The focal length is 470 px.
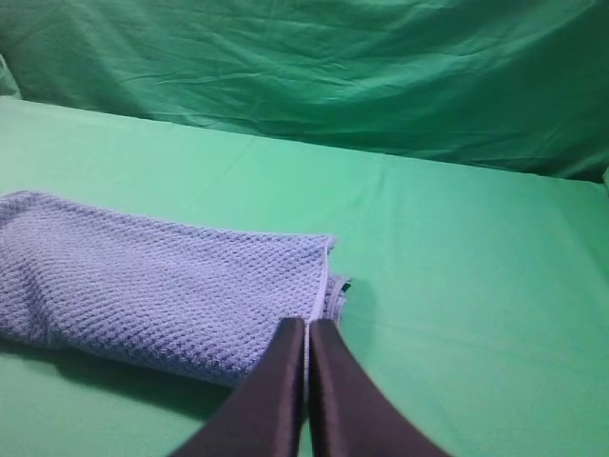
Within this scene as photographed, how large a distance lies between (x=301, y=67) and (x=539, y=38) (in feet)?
1.105

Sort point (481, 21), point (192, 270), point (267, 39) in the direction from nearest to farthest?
point (192, 270)
point (481, 21)
point (267, 39)

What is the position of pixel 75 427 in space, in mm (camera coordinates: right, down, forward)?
(-179, 165, 373)

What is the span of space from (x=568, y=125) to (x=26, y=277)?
0.690 m

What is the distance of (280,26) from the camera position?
0.727 meters

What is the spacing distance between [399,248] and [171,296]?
0.857 feet

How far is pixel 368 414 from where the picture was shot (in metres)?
0.077

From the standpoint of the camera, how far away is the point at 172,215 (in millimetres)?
609

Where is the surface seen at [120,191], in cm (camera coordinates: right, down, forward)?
(-25.5, -3.6, 66.0)

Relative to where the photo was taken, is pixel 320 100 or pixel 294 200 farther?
pixel 320 100

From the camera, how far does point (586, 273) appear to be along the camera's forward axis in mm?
509

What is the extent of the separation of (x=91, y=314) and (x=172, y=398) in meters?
0.104

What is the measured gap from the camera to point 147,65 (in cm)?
84.4

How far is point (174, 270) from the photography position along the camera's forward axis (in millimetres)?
473

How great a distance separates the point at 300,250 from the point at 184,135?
422 millimetres

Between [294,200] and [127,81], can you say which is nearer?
[294,200]

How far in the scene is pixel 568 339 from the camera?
0.437m

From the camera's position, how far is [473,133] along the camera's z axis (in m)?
0.710

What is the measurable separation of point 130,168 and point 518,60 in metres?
0.569

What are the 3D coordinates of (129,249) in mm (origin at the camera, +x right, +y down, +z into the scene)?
(-186, 35, 508)

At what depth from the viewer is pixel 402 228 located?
0.582 meters

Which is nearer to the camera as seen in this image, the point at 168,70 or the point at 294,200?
the point at 294,200

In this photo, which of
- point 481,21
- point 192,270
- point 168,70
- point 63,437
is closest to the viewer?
point 63,437
